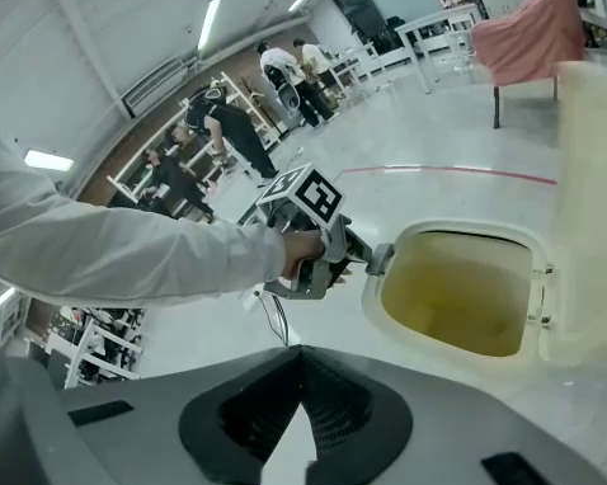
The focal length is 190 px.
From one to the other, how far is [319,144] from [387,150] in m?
1.224

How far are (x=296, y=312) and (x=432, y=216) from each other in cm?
73.5

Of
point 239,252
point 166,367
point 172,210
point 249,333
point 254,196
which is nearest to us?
point 239,252

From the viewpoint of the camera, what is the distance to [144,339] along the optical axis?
2.006 m

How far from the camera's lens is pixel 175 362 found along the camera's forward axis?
1185 millimetres

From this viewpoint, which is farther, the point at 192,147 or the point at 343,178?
the point at 192,147

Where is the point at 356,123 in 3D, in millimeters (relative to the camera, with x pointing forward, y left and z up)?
(2016, -601, 1379)

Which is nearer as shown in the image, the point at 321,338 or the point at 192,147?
the point at 321,338

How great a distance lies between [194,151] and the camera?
10.481ft

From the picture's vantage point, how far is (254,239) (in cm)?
19.5

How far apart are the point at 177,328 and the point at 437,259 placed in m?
2.029

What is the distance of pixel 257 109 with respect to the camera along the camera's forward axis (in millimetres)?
3530

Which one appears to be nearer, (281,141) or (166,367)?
(166,367)

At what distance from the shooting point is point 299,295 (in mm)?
221

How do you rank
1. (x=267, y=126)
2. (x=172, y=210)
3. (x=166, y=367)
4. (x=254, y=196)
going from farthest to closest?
(x=267, y=126) → (x=172, y=210) → (x=254, y=196) → (x=166, y=367)

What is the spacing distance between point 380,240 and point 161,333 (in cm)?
232.9

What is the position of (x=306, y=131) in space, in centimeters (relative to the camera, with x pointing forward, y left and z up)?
(320.9, -5.5, 198.6)

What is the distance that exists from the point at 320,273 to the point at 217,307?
1307 mm

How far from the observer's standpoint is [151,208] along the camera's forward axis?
2462 mm

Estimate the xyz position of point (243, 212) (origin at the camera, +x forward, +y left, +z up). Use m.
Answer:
(1.990, 0.639, 0.322)

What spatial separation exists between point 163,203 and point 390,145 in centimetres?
314.3

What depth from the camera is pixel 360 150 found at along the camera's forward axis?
151.0 cm

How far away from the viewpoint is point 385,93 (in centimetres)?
225.8
